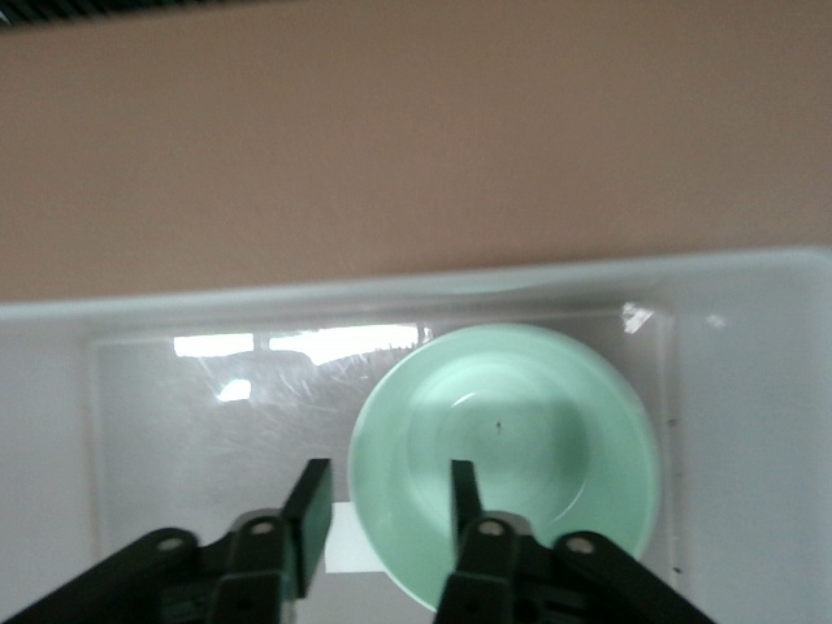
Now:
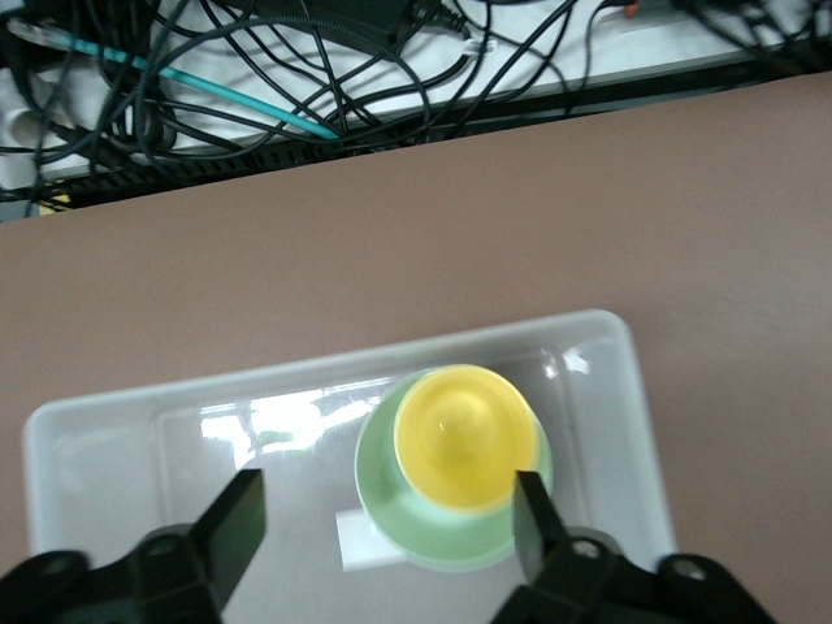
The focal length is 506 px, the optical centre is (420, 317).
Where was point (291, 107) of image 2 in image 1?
out of view
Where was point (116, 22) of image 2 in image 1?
out of view
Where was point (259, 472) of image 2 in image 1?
on the gripper
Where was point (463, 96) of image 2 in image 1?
out of view
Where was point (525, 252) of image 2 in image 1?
[633, 157]
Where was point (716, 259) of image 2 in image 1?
out of view
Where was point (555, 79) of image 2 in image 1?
out of view
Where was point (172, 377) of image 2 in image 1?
[113, 289]
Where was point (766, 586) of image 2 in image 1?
out of view
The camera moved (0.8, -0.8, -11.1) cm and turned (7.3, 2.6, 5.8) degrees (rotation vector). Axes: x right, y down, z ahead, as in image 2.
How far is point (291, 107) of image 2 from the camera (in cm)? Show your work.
Match in image 1: out of view, so can't triangulate
Estimated depth ≈ 39.0 cm
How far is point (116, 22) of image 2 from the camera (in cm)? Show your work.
Match in image 1: out of view, so can't triangulate
Estimated depth ≈ 37.5 cm
